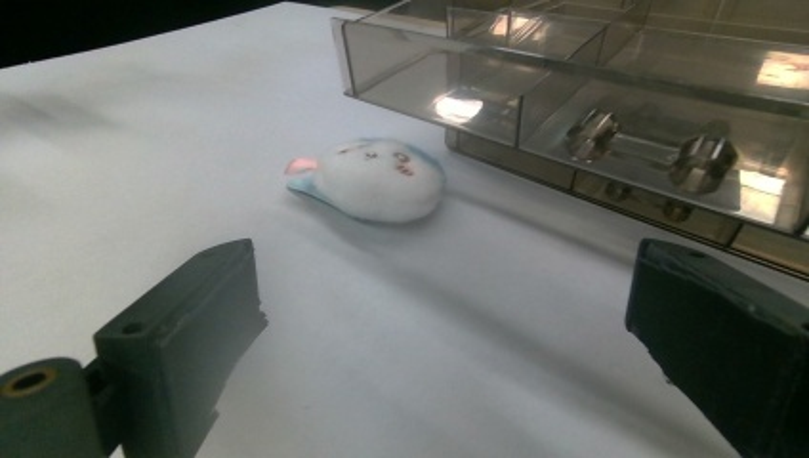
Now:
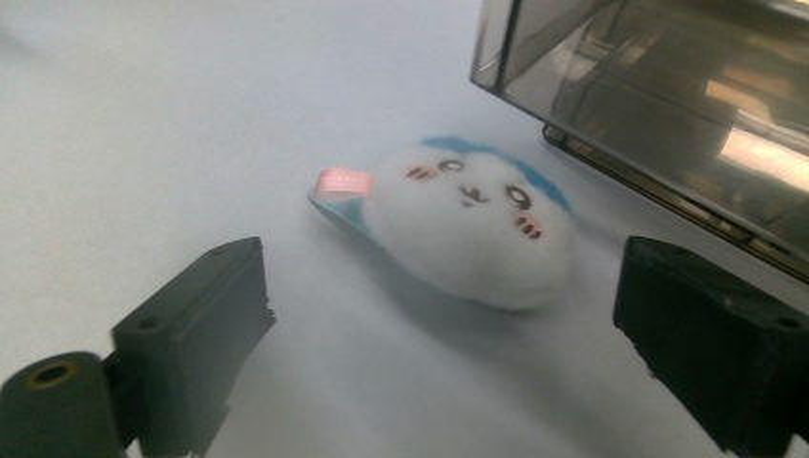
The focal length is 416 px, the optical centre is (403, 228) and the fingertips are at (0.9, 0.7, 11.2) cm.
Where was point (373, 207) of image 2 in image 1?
[319, 175]
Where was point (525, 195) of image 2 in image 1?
[405, 156]
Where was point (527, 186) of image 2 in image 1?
[408, 152]
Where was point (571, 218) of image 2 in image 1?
[439, 171]
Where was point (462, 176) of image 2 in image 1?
[368, 148]
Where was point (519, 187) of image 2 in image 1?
[402, 153]
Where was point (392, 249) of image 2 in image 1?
[330, 196]
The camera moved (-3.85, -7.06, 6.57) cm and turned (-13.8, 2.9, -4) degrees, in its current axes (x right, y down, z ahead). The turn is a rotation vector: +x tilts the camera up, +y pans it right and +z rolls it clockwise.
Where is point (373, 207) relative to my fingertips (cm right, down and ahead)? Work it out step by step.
Match in image 1: (319, 175)
Lens distortion: small
Without the rotation = (319, 175) rotated by (13.8, -2.9, 4) degrees = (298, 59)
Shift in y = 59 - 207 = -148 px
Pixels from centre = 59 - 228 = -169 px
Depth = (focal length * move down - pixels from centre * move ahead) / shift = (416 * (-7.06) - (-169) * 6.57) / (-148) = (-2936.96 - (-1110.33)) / (-148) = -1826.63 / (-148) = 12.3 cm
Right of the camera = (x - centre x) * depth / focal length = (373 - 403) * 12.3 / 416 = -0.9 cm
Down from the camera = (y - centre y) * depth / focal length = (207 - 228) * 12.3 / 416 = -0.6 cm
Offset = (right, down, depth) - fingertips = (-0.9, -0.6, 12.3) - (0.9, 0.7, 11.2) = (-1.8, -1.3, 1.1) cm
Between the fingers? no
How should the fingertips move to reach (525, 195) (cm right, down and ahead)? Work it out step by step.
Match in image 1: (405, 156)
Lens distortion: small
Without the rotation = (405, 156) rotated by (13.8, -2.9, 4) degrees = (392, 46)
Shift in y = 46 - 195 = -149 px
Pixels from centre = 46 - 228 = -182 px
Depth = (focal length * move down - pixels from centre * move ahead) / shift = (416 * (-7.06) - (-182) * 6.57) / (-149) = (-2936.96 - (-1195.74)) / (-149) = -1741.22 / (-149) = 11.7 cm
Right of the camera = (x - centre x) * depth / focal length = (525 - 403) * 11.7 / 416 = 3.4 cm
Down from the camera = (y - centre y) * depth / focal length = (195 - 228) * 11.7 / 416 = -0.9 cm
Offset = (right, down, depth) - fingertips = (3.4, -0.9, 11.7) - (0.9, 0.7, 11.2) = (2.5, -1.6, 0.5) cm
Between the fingers? maybe
